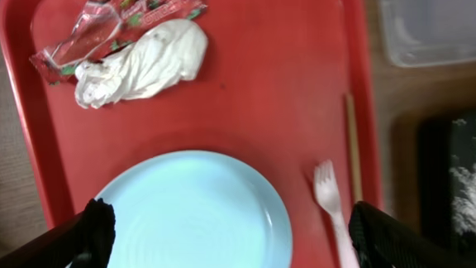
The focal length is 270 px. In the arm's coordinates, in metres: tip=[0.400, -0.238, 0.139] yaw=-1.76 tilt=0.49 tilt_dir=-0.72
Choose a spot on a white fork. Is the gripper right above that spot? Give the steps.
White fork: pixel (326, 189)
Where the gripper would land: (188, 156)
Offset right in the image ≈ 0.140 m
Offset up in the image ≈ -0.038 m
Image right, in the arm's axes = (cos(yaw), sin(yaw)) = (cos(-1.76), sin(-1.76)) = (-0.188, -0.982)
Image up, in the arm's axes = (-sin(yaw), cos(yaw)) = (0.982, -0.188)
Move = offset right × image right + offset up × image up = 0.140 × (-0.188, -0.982) + (-0.038) × (0.982, -0.188) = (-0.064, -0.130) m
Target = tip + move = (0.400, -0.238) + (-0.064, -0.130) = (0.336, -0.368) m
Length of the move = √((-0.064)² + (-0.130)²) = 0.145 m
Lined up (within 0.02 m)? 0.145 ≥ 0.02, so no
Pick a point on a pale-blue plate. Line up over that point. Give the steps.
Pale-blue plate: pixel (202, 216)
Where the gripper would land: (188, 156)
Offset right in the image ≈ 0.014 m
Offset up in the image ≈ -0.055 m
Image right, in the arm's axes = (cos(yaw), sin(yaw)) = (cos(-1.76), sin(-1.76)) = (-0.188, -0.982)
Image up, in the arm's axes = (-sin(yaw), cos(yaw)) = (0.982, -0.188)
Move = offset right × image right + offset up × image up = 0.014 × (-0.188, -0.982) + (-0.055) × (0.982, -0.188) = (-0.057, -0.003) m
Target = tip + move = (0.400, -0.238) + (-0.057, -0.003) = (0.343, -0.241) m
Length of the move = √((-0.057)² + (-0.003)²) = 0.057 m
Lined up to begin with (within 0.02 m)? 0.057 ≥ 0.02, so no
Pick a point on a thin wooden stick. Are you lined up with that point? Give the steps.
Thin wooden stick: pixel (349, 98)
Where the gripper would land: (188, 156)
Offset right in the image ≈ 0.164 m
Offset up in the image ≈ 0.054 m
Image right, in the arm's axes = (cos(yaw), sin(yaw)) = (cos(-1.76), sin(-1.76)) = (-0.188, -0.982)
Image up, in the arm's axes = (-sin(yaw), cos(yaw)) = (0.982, -0.188)
Move = offset right × image right + offset up × image up = 0.164 × (-0.188, -0.982) + 0.054 × (0.982, -0.188) = (0.022, -0.171) m
Target = tip + move = (0.400, -0.238) + (0.022, -0.171) = (0.422, -0.409) m
Length of the move = √(0.022² + (-0.171)²) = 0.172 m
Lined up (within 0.02 m)? 0.172 ≥ 0.02, so no
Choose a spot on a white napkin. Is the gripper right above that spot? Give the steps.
White napkin: pixel (159, 60)
Where the gripper would land: (188, 156)
Offset right in the image ≈ -0.023 m
Offset up in the image ≈ 0.076 m
Image right, in the arm's axes = (cos(yaw), sin(yaw)) = (cos(-1.76), sin(-1.76)) = (-0.188, -0.982)
Image up, in the arm's axes = (-sin(yaw), cos(yaw)) = (0.982, -0.188)
Move = offset right × image right + offset up × image up = -0.023 × (-0.188, -0.982) + 0.076 × (0.982, -0.188) = (0.079, 0.008) m
Target = tip + move = (0.400, -0.238) + (0.079, 0.008) = (0.479, -0.230) m
Length of the move = √(0.079² + 0.008²) = 0.079 m
Lined up (within 0.02 m)? 0.079 ≥ 0.02, so no
